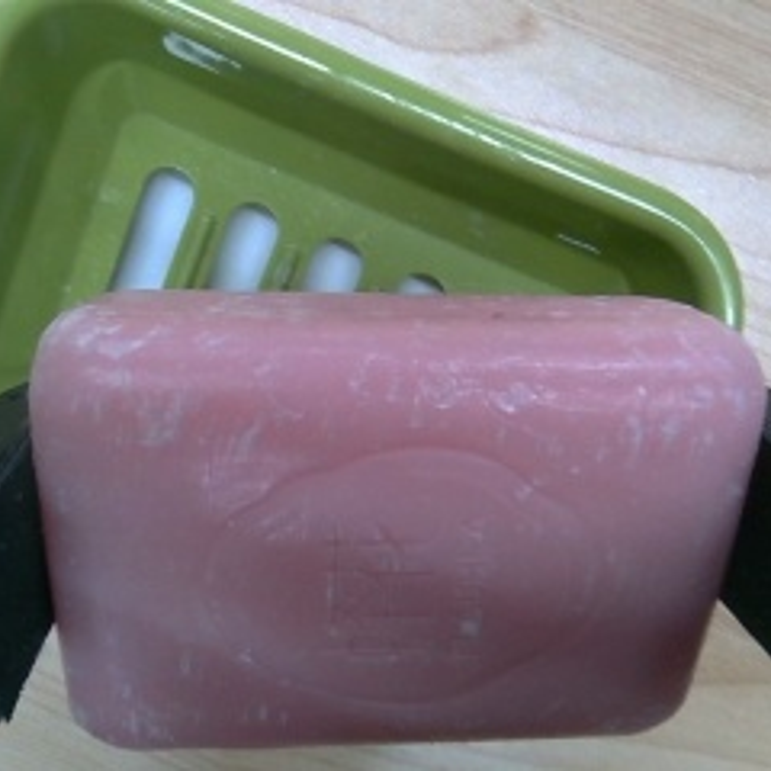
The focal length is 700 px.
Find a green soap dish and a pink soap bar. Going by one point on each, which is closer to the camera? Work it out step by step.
Green soap dish: at (152, 120), depth ≈ 12.9 cm
Pink soap bar: at (393, 493), depth ≈ 6.5 cm
Depths: 6.5 < 12.9
Closer to the camera: pink soap bar
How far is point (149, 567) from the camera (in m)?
0.07
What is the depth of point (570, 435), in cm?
6.4
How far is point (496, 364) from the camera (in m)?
0.06
